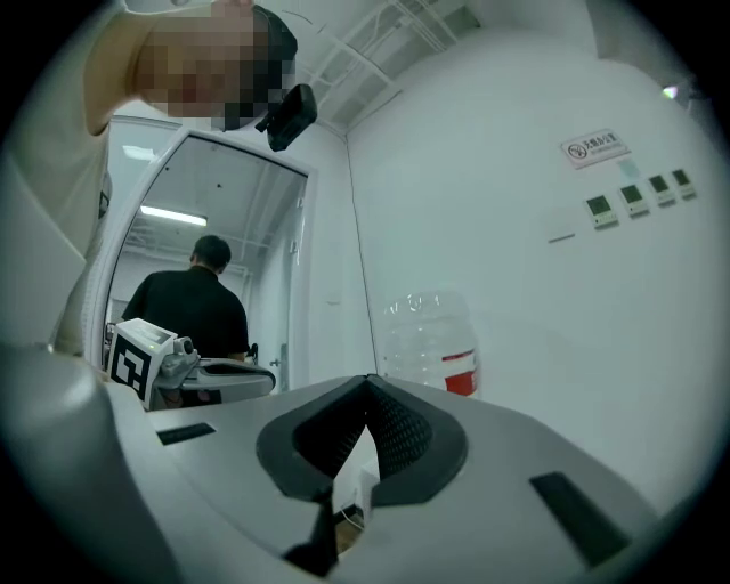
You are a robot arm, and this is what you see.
<question>Which of the two, point (303, 325) or point (522, 298), is further from the camera? Answer in a sentence.</question>
<answer>In terms of distance to the camera, between point (303, 325) and point (522, 298) the larger belongs to point (303, 325).</answer>
<question>How far does point (253, 376) sit from point (316, 152) (centimeters)? Tell me briefly.</question>
<answer>From point (316, 152) to point (253, 376) it is 166.6 centimetres.</answer>
<question>Which has the larger distance to the camera, point (253, 376) or point (316, 152)? Answer in a sentence.</question>
<answer>Comparing how far point (253, 376) and point (316, 152) are from the camera, the farther is point (316, 152).</answer>
